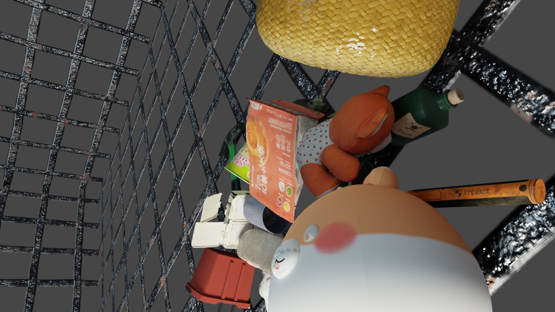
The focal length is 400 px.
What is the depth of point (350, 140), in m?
0.562
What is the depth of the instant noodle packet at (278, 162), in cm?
79.5
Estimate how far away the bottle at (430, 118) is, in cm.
60.4
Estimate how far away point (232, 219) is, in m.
0.928
